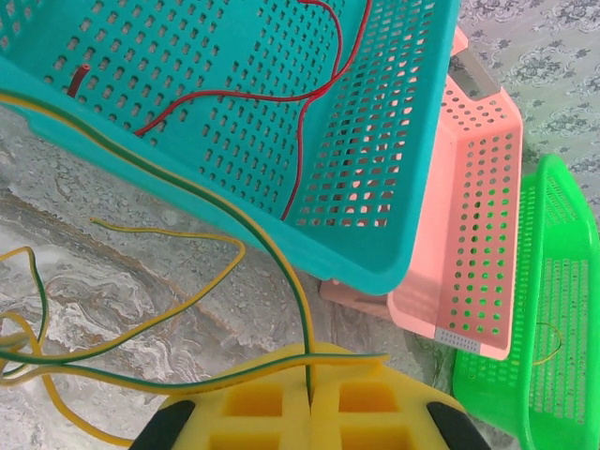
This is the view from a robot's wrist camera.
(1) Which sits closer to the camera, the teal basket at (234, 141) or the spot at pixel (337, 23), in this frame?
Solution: the teal basket at (234, 141)
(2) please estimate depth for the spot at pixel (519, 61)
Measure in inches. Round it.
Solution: 18 in
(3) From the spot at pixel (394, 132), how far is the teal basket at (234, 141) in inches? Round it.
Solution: 5 in
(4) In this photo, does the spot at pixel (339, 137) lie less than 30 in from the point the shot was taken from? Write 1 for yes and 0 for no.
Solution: 1
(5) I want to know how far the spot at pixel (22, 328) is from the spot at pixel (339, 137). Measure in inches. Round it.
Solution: 10 in
